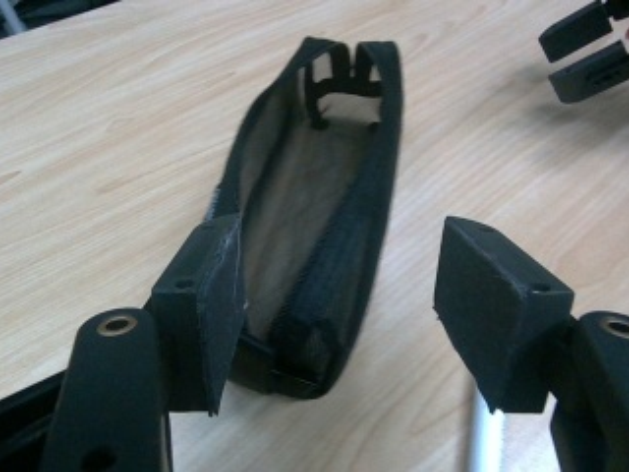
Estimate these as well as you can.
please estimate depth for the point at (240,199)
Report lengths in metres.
Looks like 0.170 metres.

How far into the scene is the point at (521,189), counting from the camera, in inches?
Its depth is about 10.7 inches.

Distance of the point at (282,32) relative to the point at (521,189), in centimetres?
It's about 25.4 centimetres.

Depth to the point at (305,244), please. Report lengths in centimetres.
I'd say 24.4 centimetres.

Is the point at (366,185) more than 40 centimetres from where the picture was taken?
no

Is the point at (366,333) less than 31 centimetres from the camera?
yes

